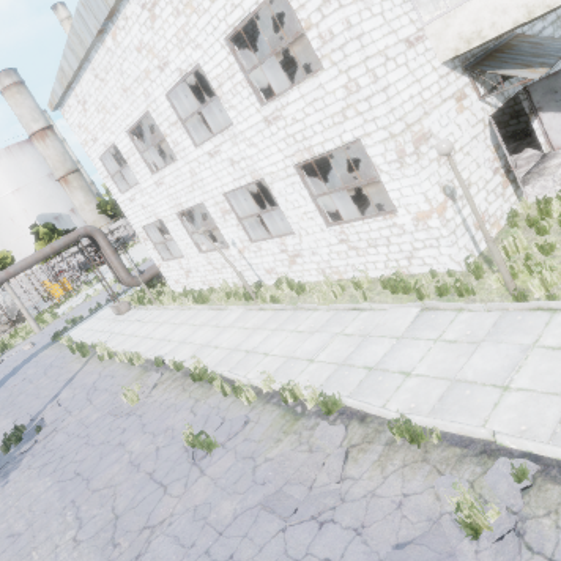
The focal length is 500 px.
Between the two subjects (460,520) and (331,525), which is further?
(331,525)

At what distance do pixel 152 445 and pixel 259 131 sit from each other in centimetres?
881

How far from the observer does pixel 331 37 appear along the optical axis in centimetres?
1068

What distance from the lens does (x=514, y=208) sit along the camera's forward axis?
13385mm

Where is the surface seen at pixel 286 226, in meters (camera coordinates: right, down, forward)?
(0.29, -2.87, 25.19)

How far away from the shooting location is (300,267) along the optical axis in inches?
676

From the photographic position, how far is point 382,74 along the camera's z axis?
10.9 meters

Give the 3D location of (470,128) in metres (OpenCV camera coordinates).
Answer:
(4.93, -3.98, 12.54)

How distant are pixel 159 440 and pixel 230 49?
10291mm

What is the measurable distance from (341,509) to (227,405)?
17.1ft

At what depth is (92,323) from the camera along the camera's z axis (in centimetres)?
3160

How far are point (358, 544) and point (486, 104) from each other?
1105 centimetres

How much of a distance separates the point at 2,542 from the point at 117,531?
406 cm

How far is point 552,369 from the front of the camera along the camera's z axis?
7.83m

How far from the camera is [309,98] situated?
12258mm

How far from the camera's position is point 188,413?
13.3 meters

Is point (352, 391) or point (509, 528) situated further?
point (352, 391)

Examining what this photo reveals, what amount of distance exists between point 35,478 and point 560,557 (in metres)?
13.6

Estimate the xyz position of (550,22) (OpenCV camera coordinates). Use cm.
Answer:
(883, -844, 1530)

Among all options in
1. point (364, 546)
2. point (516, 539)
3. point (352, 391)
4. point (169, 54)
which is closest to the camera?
point (516, 539)

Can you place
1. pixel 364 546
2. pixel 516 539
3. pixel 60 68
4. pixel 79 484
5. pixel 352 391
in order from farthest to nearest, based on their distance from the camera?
pixel 60 68 → pixel 79 484 → pixel 352 391 → pixel 364 546 → pixel 516 539

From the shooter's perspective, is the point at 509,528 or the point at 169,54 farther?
the point at 169,54

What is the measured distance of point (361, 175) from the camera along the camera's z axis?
84.6 feet
